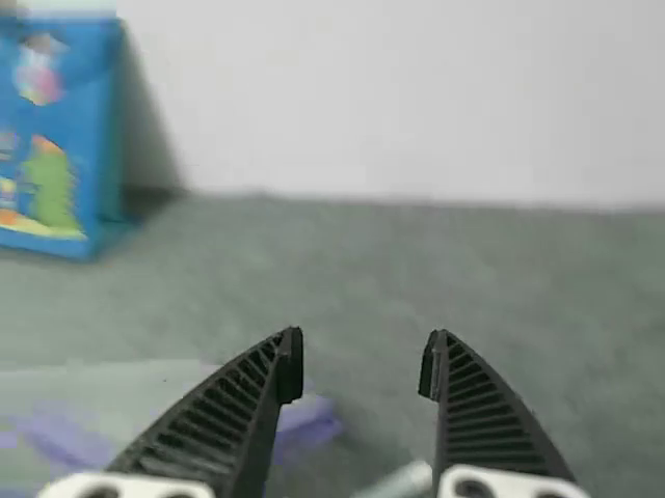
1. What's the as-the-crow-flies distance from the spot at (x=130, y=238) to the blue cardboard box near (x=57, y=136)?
0.132m
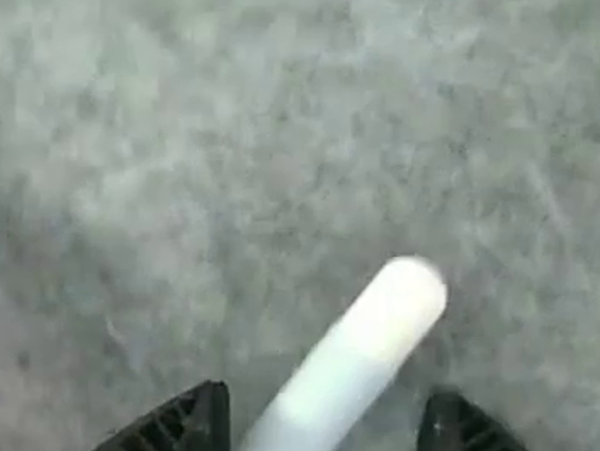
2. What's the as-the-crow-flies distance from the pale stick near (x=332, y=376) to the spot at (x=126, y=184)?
0.046m
